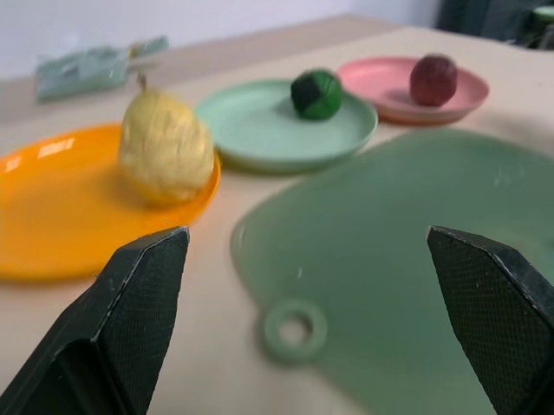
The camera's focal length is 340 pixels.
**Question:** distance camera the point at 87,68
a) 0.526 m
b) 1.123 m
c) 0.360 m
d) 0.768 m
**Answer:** a

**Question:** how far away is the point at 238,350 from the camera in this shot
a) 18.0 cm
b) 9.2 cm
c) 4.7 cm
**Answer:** a

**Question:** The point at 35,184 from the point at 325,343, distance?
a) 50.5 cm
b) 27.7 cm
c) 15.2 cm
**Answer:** b

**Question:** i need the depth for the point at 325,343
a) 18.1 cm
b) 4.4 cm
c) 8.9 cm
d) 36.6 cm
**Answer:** a

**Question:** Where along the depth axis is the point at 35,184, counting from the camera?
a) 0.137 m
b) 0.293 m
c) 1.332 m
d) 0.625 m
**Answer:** b

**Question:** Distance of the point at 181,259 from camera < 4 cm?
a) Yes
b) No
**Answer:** b

